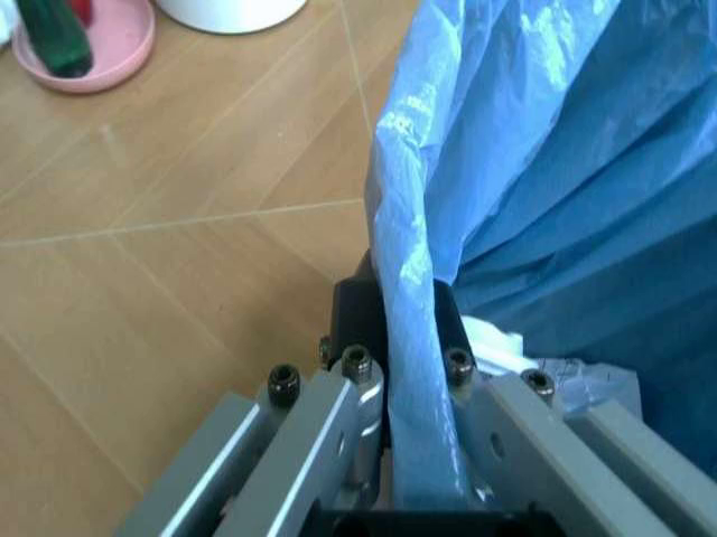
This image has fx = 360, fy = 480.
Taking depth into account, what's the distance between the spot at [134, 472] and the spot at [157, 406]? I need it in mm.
55

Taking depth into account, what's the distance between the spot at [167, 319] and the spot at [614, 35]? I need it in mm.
481

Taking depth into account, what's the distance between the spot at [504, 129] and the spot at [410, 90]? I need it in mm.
79

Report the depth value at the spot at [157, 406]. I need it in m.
0.418

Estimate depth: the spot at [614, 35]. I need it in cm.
14.6

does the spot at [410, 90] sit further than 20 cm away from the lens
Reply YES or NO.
NO

